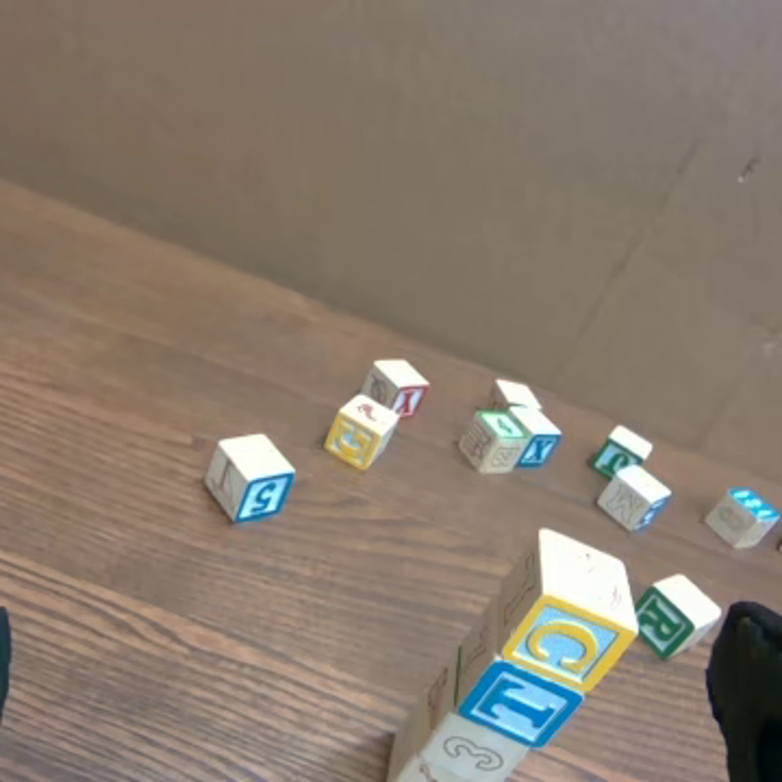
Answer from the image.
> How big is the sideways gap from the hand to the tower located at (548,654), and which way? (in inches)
2.5 in right, approximately.
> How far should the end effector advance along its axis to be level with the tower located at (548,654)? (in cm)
Estimated 8.2 cm.
